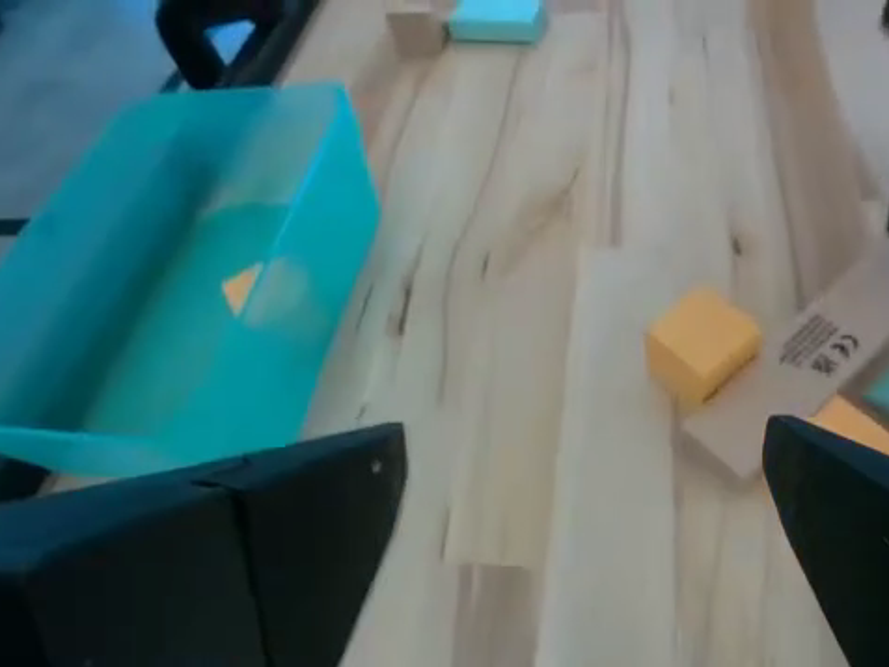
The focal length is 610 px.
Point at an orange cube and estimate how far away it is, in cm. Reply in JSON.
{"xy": [701, 343], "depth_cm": 22.0}
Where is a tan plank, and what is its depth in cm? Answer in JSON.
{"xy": [839, 345], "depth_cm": 24.0}
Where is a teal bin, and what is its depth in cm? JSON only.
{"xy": [153, 280], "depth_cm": 31.3}
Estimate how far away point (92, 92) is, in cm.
215.9
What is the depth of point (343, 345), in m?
0.282
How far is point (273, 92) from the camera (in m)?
0.289
